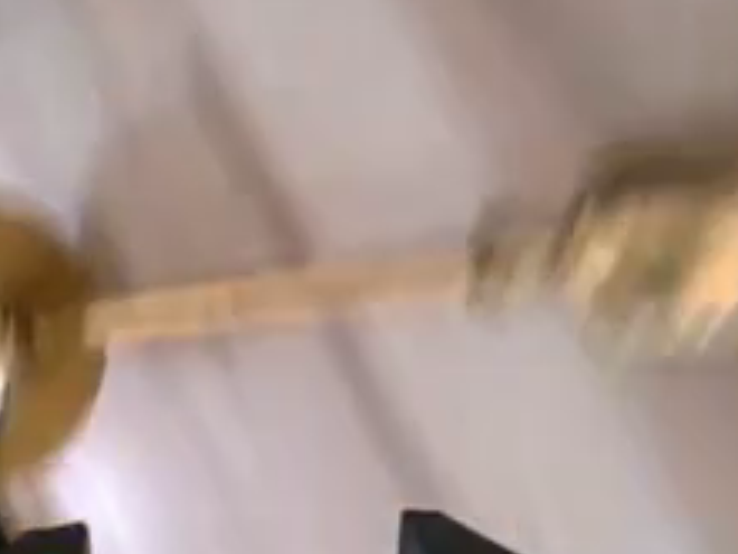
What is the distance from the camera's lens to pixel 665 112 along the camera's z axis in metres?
0.14

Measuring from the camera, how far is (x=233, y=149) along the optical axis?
0.20 meters

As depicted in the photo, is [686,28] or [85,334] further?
[85,334]

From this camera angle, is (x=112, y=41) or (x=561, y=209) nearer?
(x=561, y=209)

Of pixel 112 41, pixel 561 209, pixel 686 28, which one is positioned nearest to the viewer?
pixel 686 28

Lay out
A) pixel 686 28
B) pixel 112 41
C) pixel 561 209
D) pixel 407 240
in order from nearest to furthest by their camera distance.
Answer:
1. pixel 686 28
2. pixel 561 209
3. pixel 407 240
4. pixel 112 41

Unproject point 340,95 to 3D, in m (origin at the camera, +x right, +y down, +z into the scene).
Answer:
(-0.005, -0.028, 0.177)

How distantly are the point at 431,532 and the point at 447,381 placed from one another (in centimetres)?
8.2

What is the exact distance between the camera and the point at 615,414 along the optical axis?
0.532 feet

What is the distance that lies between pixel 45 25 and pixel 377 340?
103 mm

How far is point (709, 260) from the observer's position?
0.451 feet

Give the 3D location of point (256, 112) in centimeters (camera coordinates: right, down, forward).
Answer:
(-2.0, -2.8, 19.2)

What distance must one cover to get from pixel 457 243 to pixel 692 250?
41 mm

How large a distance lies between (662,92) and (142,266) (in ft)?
0.43

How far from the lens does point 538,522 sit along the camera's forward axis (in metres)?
0.18

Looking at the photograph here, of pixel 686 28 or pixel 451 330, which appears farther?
pixel 451 330

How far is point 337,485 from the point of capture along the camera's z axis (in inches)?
8.51

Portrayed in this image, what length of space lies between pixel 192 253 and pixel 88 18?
52 millimetres

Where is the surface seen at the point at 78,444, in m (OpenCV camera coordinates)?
(-0.082, 0.047, 0.296)

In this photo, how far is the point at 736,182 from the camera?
135 mm

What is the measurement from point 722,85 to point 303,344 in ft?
0.31

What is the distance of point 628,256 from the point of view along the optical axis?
14.4 centimetres

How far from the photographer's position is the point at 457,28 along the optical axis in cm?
15.7
